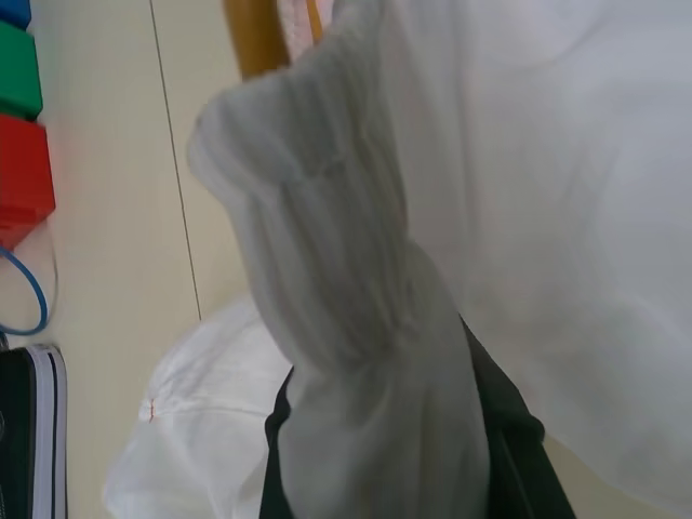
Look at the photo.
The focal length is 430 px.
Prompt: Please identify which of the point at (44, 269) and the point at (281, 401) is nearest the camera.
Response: point at (281, 401)

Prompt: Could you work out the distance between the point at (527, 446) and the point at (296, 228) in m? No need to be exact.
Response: 0.05

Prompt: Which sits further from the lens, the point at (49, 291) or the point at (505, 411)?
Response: point at (49, 291)

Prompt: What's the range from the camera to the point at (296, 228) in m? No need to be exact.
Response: 0.06

